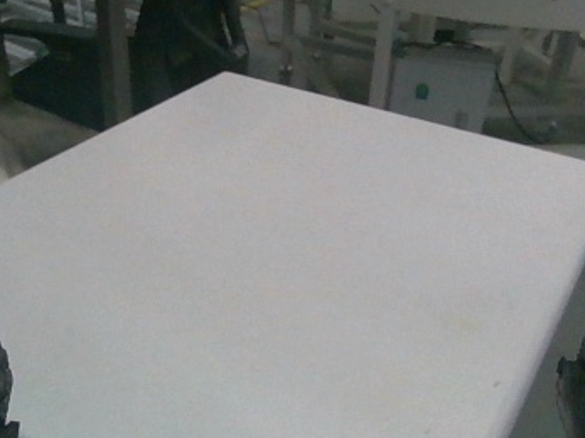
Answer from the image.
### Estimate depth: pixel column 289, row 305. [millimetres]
Around 514 millimetres

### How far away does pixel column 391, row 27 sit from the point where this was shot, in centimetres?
Around 176.6 centimetres

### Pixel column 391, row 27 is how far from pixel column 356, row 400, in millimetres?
Around 1477 millimetres

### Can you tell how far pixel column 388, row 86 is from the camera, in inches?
Around 72.9 inches

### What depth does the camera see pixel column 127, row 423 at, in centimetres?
Around 40.6 centimetres

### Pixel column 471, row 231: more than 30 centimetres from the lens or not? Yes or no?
Yes

